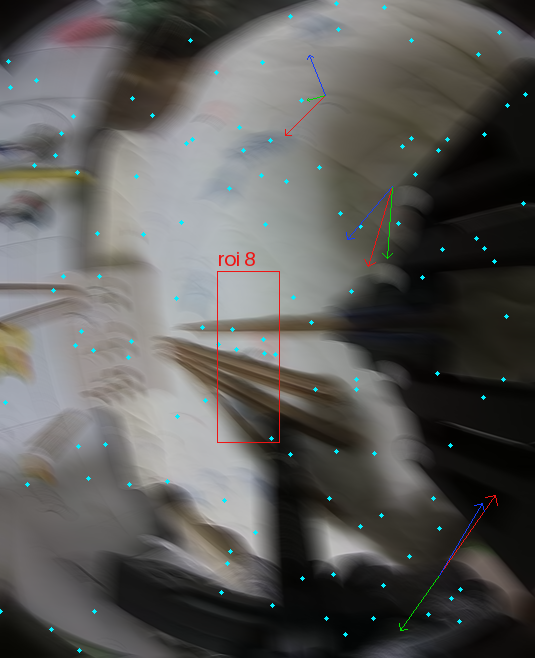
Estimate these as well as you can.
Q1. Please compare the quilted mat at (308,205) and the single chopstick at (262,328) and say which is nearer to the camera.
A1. the quilted mat

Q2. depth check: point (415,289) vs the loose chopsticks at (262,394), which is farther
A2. the loose chopsticks at (262,394)

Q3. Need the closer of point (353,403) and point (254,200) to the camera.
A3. point (353,403)

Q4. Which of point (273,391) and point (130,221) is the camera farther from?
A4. point (130,221)

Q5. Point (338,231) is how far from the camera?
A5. roughly 122 mm

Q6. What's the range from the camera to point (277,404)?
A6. roughly 176 mm

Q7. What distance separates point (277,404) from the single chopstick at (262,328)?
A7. roughly 56 mm

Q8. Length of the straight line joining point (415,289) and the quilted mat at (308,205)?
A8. roughly 88 mm

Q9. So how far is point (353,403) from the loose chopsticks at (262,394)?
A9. roughly 76 mm

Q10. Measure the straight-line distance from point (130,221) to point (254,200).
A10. roughly 322 mm

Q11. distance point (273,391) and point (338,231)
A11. roughly 116 mm

